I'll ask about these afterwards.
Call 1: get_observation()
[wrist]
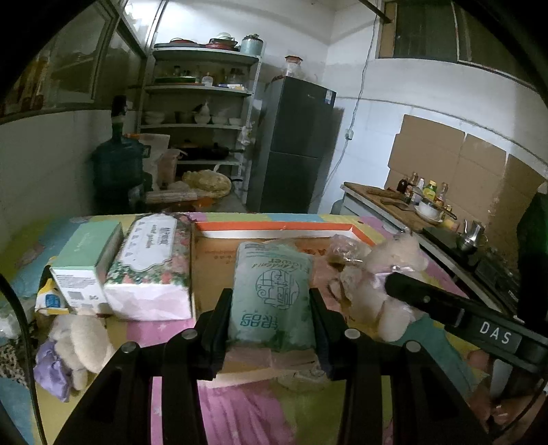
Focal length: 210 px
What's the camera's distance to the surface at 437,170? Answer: 103.8 cm.
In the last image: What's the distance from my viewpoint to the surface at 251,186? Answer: 217.1 cm.
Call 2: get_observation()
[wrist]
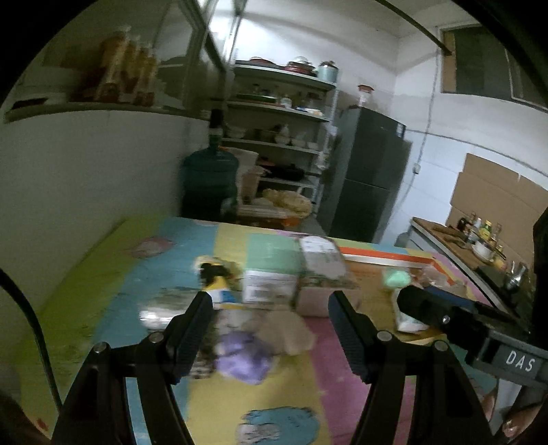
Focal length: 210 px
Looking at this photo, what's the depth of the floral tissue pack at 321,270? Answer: 26.5 cm.
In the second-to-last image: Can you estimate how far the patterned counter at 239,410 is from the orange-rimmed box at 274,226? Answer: 27.3 cm.
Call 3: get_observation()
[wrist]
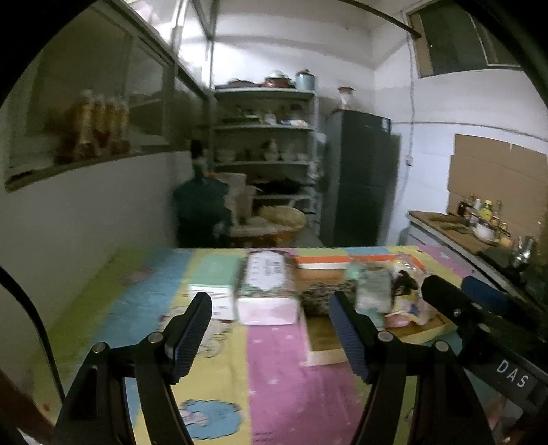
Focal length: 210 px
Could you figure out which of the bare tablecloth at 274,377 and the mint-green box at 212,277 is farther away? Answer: The mint-green box.
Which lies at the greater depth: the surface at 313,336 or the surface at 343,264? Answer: The surface at 343,264.
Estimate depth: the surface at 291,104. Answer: 192.6 cm.
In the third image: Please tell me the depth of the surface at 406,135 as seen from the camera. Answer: 162.4 cm.
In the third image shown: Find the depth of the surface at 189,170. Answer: 121.8 cm.
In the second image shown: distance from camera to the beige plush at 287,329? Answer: 20.4 cm.
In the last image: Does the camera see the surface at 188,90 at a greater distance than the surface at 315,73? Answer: No.
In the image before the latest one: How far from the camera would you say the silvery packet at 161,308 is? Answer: 17.8 cm.
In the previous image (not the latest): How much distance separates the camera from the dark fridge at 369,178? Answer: 184.3 cm.
